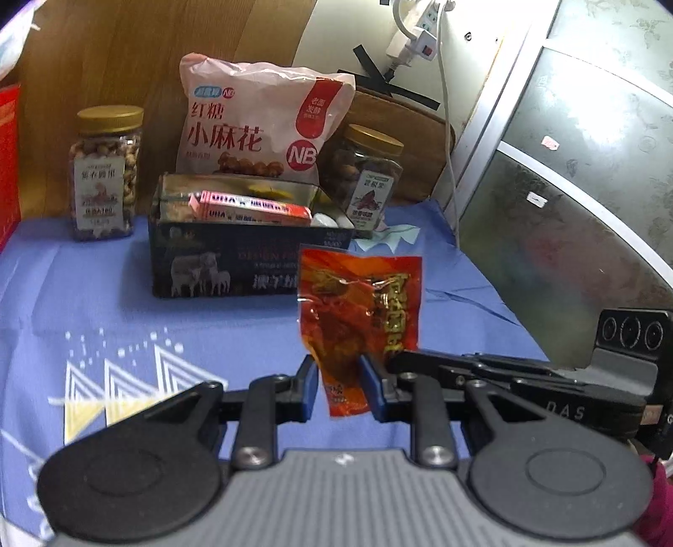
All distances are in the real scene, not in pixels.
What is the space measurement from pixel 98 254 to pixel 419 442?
0.379 metres

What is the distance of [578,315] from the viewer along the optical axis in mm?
471

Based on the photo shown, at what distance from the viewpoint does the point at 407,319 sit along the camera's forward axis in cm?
16.1

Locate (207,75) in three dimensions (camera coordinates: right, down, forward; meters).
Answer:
(-0.167, -0.263, 0.292)

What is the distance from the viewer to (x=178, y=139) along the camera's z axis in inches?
14.14

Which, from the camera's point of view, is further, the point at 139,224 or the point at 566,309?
the point at 566,309

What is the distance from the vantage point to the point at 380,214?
0.503m

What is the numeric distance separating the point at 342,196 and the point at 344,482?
449mm

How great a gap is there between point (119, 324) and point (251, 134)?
0.885 ft

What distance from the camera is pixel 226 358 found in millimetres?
245

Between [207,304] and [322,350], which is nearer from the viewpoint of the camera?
[322,350]

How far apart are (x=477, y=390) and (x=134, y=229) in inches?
16.40

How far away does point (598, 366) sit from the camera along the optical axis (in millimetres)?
168

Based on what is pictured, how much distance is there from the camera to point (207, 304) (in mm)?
289

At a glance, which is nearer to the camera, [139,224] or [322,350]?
[322,350]

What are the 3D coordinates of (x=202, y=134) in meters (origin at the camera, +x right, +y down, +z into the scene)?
(-0.178, -0.195, 0.330)

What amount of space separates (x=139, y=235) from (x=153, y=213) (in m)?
0.135

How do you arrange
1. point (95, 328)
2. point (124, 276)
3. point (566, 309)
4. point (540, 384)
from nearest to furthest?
point (540, 384), point (95, 328), point (124, 276), point (566, 309)

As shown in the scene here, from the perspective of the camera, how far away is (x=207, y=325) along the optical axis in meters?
0.262

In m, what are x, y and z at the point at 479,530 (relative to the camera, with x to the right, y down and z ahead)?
(0.022, 0.040, 0.037)

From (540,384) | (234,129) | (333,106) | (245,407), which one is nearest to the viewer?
(245,407)

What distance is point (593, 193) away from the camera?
0.416m

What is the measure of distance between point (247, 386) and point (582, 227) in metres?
0.592
